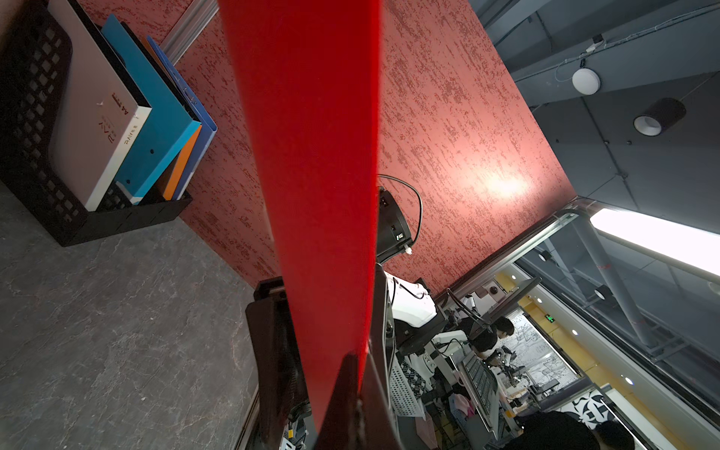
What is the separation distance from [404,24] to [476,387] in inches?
36.17

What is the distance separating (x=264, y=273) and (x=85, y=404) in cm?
49.1

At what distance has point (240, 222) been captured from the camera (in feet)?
2.596

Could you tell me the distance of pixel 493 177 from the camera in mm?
743

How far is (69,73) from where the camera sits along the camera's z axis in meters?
0.399

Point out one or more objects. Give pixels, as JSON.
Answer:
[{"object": "paper", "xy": [312, 155]}]

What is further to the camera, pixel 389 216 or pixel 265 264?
pixel 265 264

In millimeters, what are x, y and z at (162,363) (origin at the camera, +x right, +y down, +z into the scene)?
(-369, 249, 478)

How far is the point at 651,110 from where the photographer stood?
1.643 m

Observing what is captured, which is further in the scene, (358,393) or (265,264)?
(265,264)

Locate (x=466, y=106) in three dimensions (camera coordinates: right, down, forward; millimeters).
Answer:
(299, -299, 691)

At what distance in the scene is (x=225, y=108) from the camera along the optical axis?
699mm

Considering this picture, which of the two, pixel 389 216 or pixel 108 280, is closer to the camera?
pixel 389 216

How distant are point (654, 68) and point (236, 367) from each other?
2935 mm

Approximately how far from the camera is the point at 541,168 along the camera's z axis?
73.5cm

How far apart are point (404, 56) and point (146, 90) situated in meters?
0.577

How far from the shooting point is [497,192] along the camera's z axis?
756 millimetres

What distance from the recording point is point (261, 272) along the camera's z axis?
841mm
